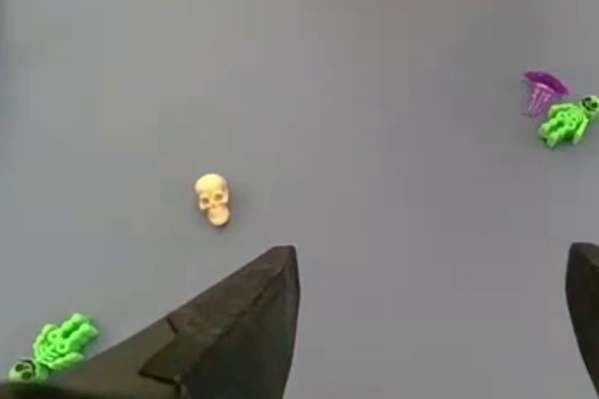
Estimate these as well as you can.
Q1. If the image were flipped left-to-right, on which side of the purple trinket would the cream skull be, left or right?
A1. right

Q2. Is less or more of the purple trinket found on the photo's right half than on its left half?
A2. more

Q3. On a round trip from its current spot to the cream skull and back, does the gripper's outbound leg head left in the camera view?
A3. yes

